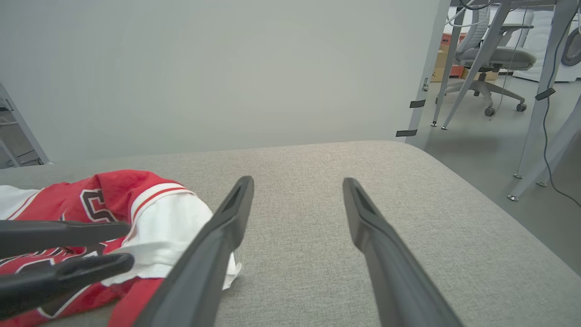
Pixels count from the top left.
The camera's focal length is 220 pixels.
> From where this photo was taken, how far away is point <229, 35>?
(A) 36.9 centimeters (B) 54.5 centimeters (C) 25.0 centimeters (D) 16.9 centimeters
B
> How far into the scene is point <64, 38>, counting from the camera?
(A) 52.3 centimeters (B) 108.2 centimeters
A
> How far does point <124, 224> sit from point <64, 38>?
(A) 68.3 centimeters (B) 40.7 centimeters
A
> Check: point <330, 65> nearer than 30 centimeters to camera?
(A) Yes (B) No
B
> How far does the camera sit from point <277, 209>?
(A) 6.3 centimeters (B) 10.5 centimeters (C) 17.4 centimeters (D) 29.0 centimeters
D
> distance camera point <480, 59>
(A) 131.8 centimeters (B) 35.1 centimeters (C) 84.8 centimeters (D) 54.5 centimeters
A
